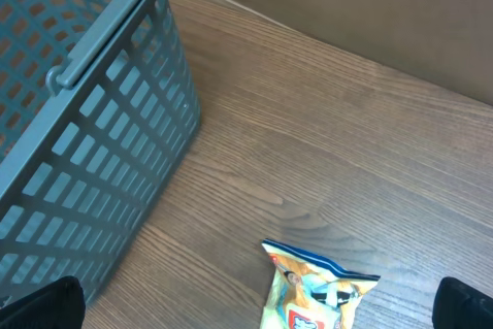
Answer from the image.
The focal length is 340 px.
To line the gripper up with the basket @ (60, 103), it should move 5.0 inches left and 0.8 inches up.
Measured left/right from the fingertips, the packet sits 2.7 inches right.
The along-axis distance from the fingertips to the basket works out to 5.8 inches.
The picture puts the packet at a depth of 13.9 inches.
